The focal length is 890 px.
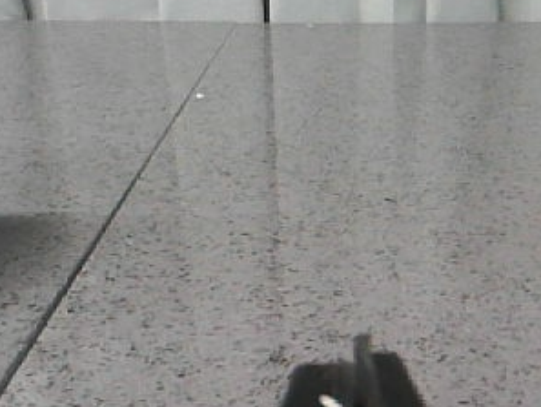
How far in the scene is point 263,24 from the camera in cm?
74.5

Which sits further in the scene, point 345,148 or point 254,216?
point 345,148

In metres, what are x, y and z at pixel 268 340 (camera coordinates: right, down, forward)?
(0.000, 0.046, 0.306)

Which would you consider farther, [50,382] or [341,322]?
[341,322]

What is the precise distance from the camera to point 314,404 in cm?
9.9

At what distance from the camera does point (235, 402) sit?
275mm

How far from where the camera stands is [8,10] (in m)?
0.778

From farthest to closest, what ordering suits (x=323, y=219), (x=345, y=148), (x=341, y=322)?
(x=345, y=148)
(x=323, y=219)
(x=341, y=322)

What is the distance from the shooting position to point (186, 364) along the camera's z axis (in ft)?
0.971

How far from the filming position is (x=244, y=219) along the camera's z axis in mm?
396

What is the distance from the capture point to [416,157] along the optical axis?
1.502 feet

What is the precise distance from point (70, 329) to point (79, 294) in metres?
0.023

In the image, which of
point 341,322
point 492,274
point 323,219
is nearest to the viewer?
point 341,322

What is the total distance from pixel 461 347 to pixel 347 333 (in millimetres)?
39

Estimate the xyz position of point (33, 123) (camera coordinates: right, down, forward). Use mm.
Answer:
(-136, -46, 528)

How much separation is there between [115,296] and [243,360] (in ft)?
0.218

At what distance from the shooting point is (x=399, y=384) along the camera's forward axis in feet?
0.339

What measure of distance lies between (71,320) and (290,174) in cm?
15.4

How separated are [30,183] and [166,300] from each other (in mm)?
142

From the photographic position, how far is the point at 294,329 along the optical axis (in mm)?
311

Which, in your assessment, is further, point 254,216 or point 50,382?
point 254,216

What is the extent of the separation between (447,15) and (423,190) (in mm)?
348

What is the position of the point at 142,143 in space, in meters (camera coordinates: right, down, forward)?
(-0.069, -0.033, 0.493)
